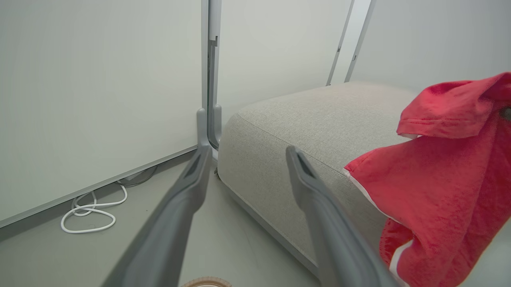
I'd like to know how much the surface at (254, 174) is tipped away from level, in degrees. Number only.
86
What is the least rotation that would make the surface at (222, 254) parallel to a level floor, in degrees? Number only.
0
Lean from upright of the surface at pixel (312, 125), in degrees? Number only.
81
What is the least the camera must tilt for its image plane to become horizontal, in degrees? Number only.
58
